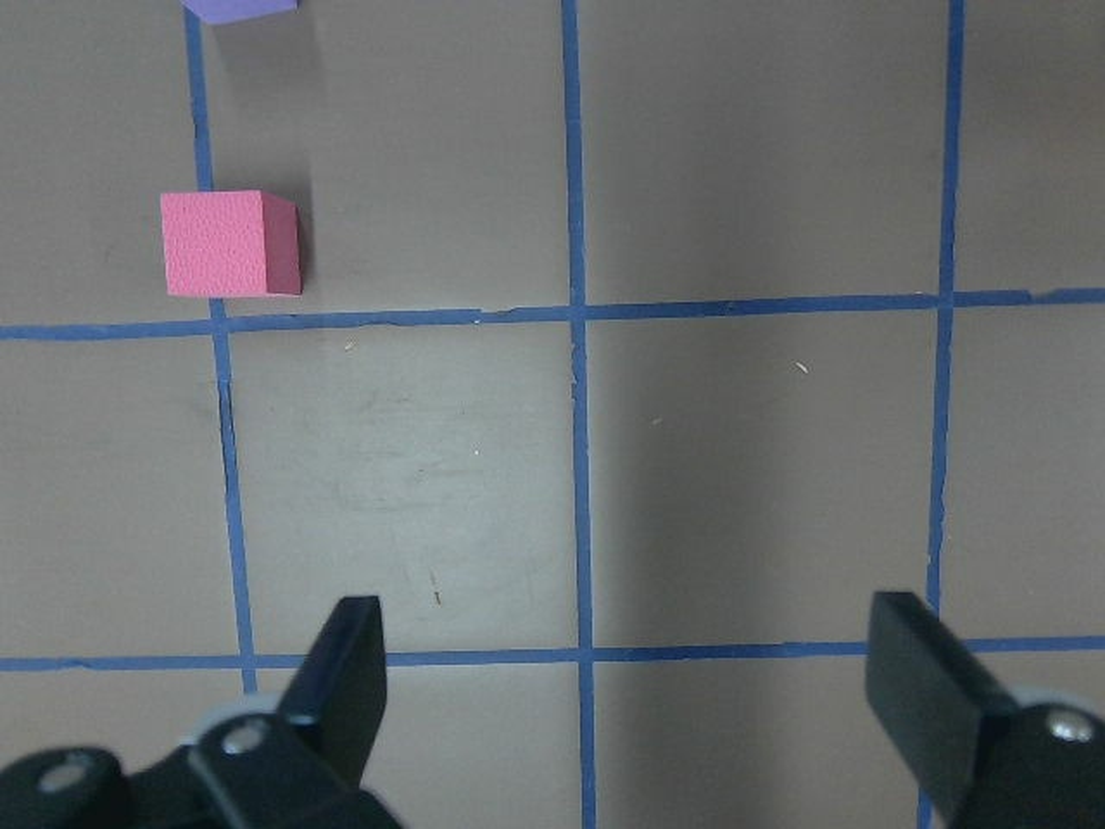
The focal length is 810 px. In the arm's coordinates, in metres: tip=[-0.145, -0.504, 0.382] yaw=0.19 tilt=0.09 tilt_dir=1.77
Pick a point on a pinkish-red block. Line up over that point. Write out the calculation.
Pinkish-red block: pixel (232, 242)
Spot straight below the gripper: (597, 400)
Error right in the image ~ -0.213 m
Error up in the image ~ 0.101 m
Image right, in the arm's axes = (cos(yaw), sin(yaw)) = (cos(0.19), sin(0.19)) = (0.982, 0.189)
Image up, in the arm's axes = (-sin(yaw), cos(yaw)) = (-0.189, 0.982)
Move = error right * image right + error up * image up = -0.213 * (0.982, 0.189) + 0.101 * (-0.189, 0.982) = (-0.228, 0.059) m
Goal = tip + move = (-0.145, -0.504) + (-0.228, 0.059) = (-0.373, -0.445) m
Length of the move = sqrt((-0.228)**2 + 0.059**2) = 0.236 m
Lined up before the move (within 0.02 m)? 0.236 >= 0.02, so no
